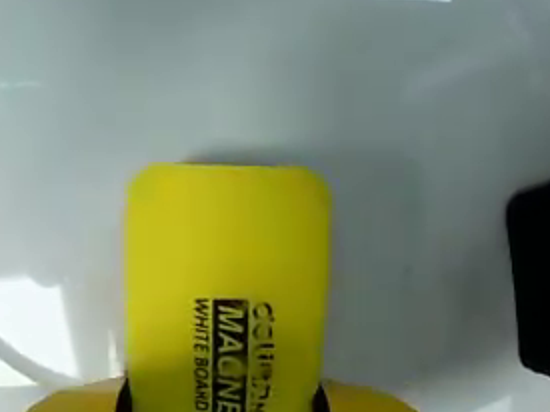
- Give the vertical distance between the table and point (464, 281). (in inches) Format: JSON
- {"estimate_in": 0.0}
